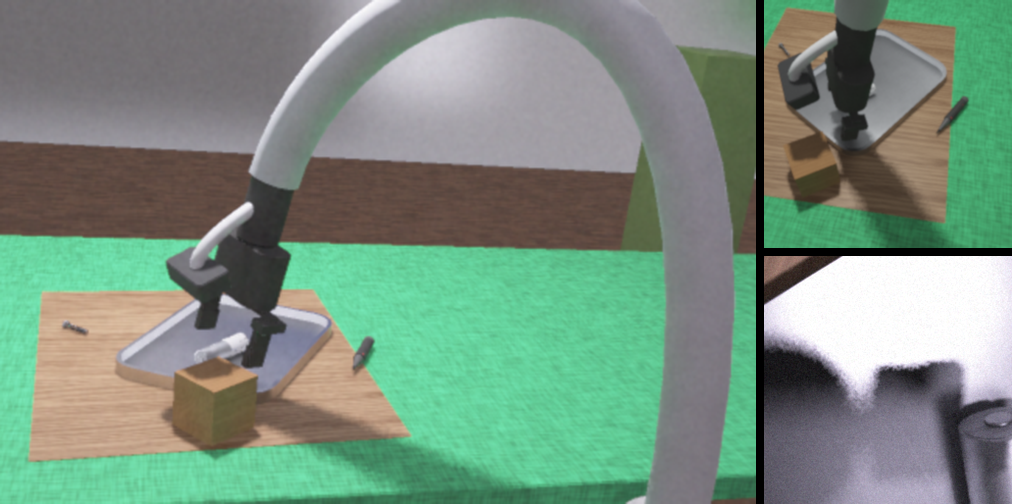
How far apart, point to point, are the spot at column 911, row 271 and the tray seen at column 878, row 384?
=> ~30 mm
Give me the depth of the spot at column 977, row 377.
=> ~137 mm
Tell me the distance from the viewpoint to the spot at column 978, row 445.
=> ~124 mm
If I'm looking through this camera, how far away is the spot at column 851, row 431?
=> ~134 mm
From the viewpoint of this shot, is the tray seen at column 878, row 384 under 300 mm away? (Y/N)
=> Y
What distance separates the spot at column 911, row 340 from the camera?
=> ~131 mm
